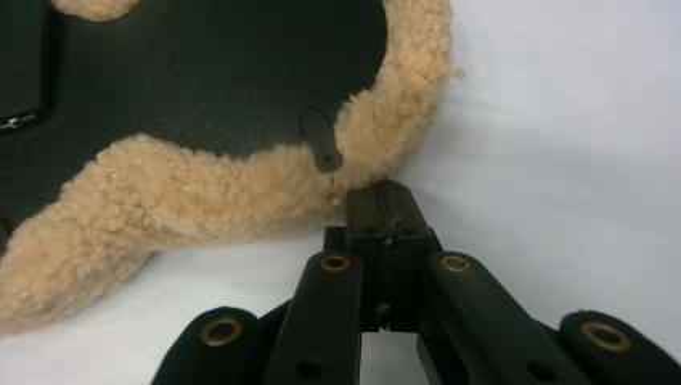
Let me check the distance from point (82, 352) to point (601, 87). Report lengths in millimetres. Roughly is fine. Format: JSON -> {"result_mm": 201}
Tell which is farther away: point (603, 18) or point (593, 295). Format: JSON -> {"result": "point (603, 18)"}
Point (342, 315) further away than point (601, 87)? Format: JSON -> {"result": false}
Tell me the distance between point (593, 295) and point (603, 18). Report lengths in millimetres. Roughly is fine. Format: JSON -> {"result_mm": 111}
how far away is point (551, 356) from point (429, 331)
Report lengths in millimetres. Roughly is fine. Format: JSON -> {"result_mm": 30}
